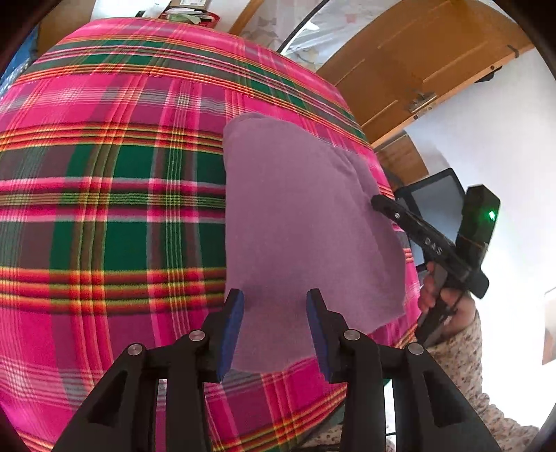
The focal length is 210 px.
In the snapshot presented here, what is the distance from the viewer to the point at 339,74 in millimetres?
1152

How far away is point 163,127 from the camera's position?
0.174 metres

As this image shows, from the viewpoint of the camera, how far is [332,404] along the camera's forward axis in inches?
6.84

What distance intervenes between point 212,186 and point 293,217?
9.0cm

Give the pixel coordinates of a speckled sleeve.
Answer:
(466,351)

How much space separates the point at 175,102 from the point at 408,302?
46.2cm

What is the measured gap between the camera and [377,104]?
881 millimetres

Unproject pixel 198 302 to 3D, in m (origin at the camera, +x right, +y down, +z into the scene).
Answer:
(-0.059, 0.047, 0.148)

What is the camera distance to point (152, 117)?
0.169 m

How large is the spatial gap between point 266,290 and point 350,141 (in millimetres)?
395

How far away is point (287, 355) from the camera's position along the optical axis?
0.126m

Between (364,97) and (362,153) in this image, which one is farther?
(364,97)

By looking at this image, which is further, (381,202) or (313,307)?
(381,202)

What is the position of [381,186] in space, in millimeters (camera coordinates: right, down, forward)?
(215, -110, 400)

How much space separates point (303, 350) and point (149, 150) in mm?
210

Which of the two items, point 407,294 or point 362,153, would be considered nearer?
point 407,294

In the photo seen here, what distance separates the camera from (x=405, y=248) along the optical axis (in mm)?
374

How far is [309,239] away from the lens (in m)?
0.146
